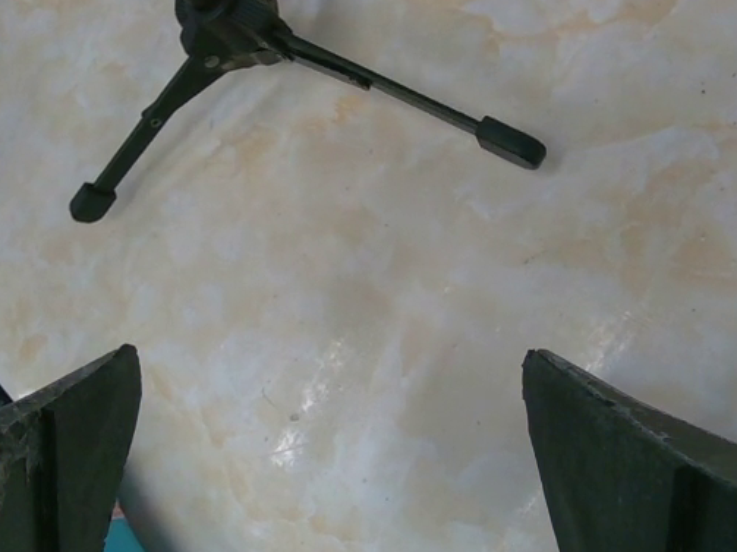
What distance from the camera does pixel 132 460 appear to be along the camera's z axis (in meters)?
0.279

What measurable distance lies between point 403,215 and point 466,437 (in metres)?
0.081

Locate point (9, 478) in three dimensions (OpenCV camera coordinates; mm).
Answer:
(-51, 29, 88)

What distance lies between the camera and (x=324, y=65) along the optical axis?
237mm

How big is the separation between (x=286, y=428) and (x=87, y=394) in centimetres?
13.4

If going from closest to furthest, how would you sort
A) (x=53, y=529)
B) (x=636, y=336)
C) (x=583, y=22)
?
(x=53, y=529) → (x=636, y=336) → (x=583, y=22)

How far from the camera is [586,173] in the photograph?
0.666ft

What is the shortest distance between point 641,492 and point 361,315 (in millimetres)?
150

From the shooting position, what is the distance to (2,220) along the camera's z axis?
35.8cm

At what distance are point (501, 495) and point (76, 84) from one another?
304 millimetres

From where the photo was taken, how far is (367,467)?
224mm

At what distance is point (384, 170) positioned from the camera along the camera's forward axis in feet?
0.784

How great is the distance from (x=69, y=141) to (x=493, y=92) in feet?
0.776

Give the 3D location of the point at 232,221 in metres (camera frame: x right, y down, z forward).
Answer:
(-0.059, -0.023, 0.272)

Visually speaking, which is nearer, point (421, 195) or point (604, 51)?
point (604, 51)

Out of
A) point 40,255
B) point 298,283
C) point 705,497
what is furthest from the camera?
point 40,255

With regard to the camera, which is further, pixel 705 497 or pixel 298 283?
pixel 298 283

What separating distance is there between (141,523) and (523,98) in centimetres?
23.2

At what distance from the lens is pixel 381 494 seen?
21.9cm

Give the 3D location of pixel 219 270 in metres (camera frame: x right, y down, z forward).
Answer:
(-0.065, -0.003, 0.272)

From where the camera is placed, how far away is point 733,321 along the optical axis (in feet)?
0.582

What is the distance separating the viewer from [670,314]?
0.607 ft

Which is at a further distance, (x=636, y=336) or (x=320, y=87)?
(x=320, y=87)
